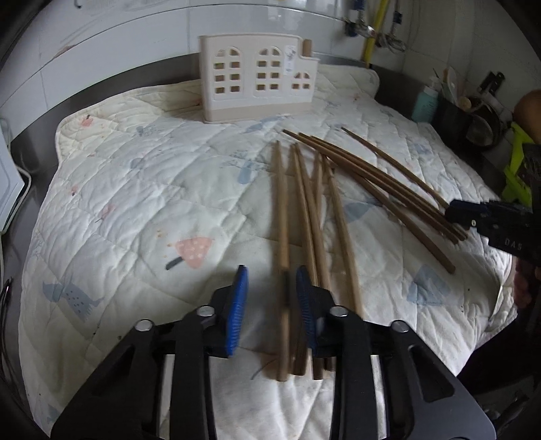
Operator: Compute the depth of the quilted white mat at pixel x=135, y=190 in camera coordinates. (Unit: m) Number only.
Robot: 0.181
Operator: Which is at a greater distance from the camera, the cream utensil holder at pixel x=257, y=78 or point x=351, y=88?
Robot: point x=351, y=88
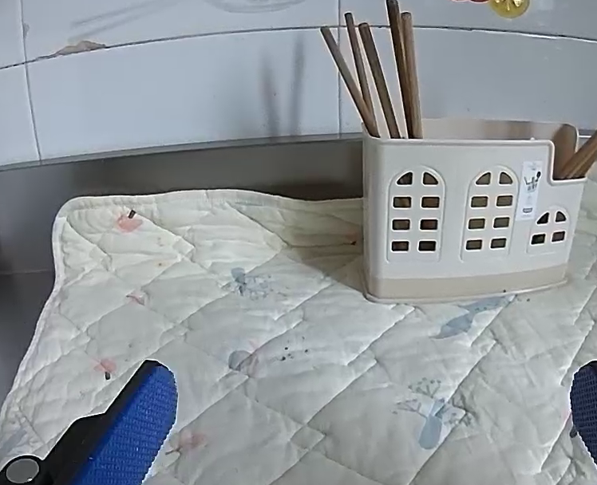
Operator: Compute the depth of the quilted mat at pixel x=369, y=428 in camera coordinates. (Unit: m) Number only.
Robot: 0.286
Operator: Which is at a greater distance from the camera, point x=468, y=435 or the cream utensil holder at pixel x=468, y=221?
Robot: cream utensil holder at pixel x=468, y=221
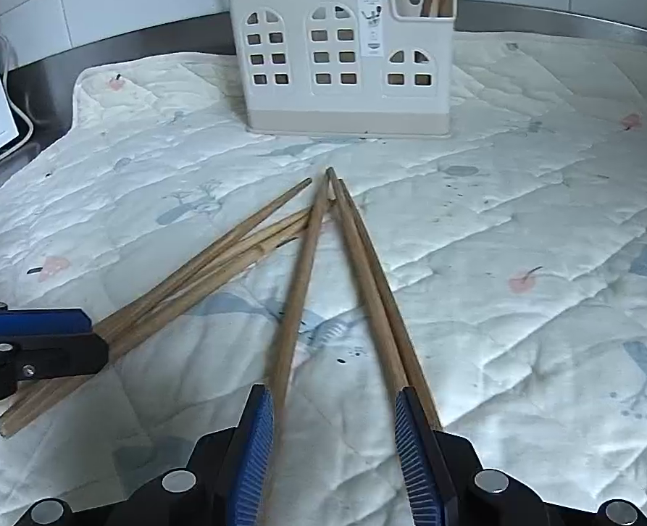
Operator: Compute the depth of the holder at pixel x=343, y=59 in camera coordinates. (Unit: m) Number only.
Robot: 0.343
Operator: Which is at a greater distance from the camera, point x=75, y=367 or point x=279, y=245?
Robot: point x=279, y=245
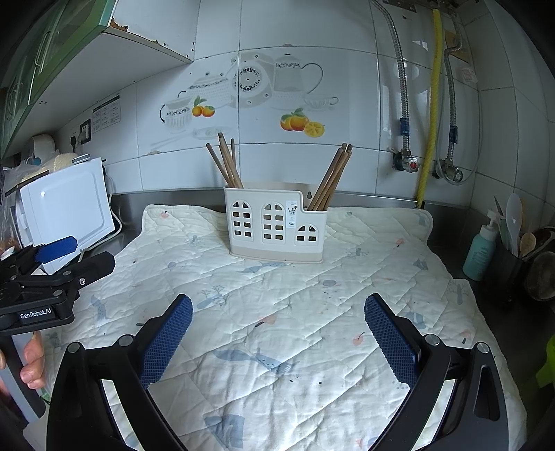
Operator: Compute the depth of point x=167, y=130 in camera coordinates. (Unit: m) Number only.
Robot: 0.472
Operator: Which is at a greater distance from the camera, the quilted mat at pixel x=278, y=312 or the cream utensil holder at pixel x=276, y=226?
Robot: cream utensil holder
